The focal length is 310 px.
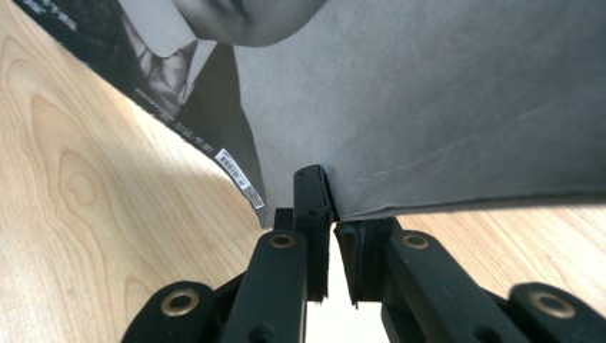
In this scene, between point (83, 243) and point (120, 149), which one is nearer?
point (83, 243)

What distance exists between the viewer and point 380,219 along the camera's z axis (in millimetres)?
82

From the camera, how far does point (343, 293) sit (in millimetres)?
178

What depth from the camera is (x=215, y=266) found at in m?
0.176

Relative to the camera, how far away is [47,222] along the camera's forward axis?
174 millimetres

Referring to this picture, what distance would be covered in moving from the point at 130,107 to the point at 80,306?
13.4 cm

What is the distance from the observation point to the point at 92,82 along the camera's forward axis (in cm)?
23.0

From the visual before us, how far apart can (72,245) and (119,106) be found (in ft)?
0.335

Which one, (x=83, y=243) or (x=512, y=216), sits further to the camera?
(x=512, y=216)

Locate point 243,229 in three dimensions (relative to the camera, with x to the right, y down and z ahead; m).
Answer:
(-0.035, 0.035, 0.189)

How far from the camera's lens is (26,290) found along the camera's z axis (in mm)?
156

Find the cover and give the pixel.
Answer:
(400,107)

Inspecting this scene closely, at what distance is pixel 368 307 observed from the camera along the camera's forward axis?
176 mm

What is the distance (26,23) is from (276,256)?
1.037ft

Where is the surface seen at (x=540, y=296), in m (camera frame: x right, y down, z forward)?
(0.043, 0.022, 0.055)

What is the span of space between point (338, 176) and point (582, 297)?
21.1 cm

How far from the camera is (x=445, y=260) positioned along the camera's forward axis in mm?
65
